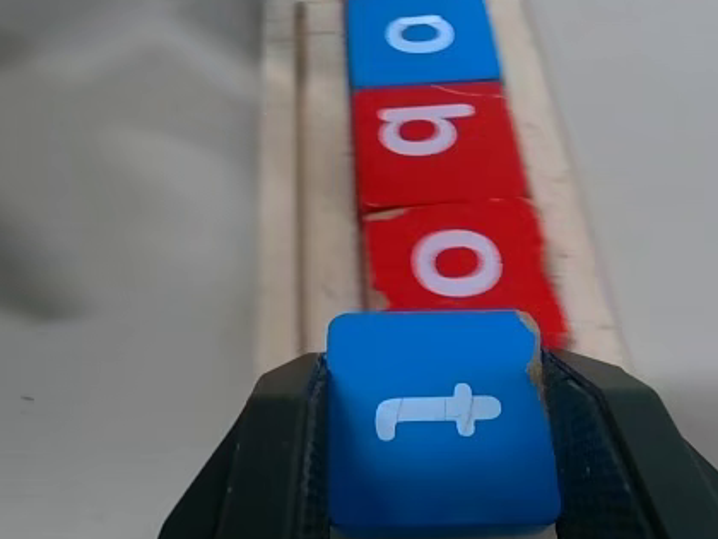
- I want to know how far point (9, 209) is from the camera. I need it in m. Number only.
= 0.142
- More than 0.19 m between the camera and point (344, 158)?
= no
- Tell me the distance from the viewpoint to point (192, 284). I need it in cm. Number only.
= 12.9
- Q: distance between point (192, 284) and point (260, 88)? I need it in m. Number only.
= 0.053
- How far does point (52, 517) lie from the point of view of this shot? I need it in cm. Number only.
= 10.7
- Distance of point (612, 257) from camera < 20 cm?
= yes
